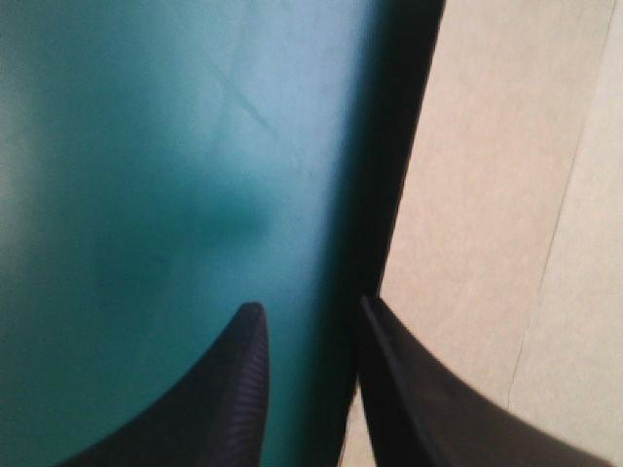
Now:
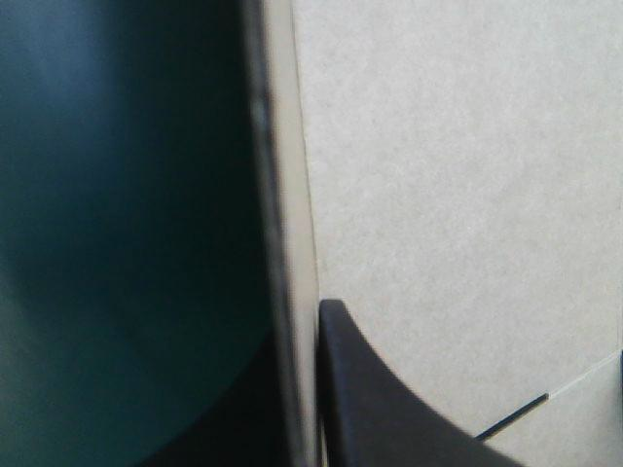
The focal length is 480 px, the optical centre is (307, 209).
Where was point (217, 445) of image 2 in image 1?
on the gripper
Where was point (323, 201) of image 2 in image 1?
[576, 187]
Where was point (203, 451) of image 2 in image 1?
on the gripper
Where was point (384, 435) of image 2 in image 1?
on the gripper
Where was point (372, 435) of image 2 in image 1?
on the gripper
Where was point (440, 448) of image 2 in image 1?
on the gripper
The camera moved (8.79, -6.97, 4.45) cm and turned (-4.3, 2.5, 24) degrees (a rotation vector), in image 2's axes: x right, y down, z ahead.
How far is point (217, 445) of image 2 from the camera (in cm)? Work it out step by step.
Match in image 1: it moves with the camera, so can't triangulate
Depth by eye ~ 6.3 cm
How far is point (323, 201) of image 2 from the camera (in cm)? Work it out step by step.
Match in image 1: (576, 187)
Lens distortion: small
Without the rotation = (576, 187) rotated by (4.3, -2.5, -24) degrees = (514, 50)
Shift in x = 514 - 323 = 191 px
Pixels from centre = 514 - 307 = 207 px
Depth = (focal length * move right - pixels from centre * move ahead) / shift = (480 * 8.79 - 207 * 4.45) / 191 = (4219.2 - 921.15) / 191 = 3298.05 / 191 = 17.3 cm
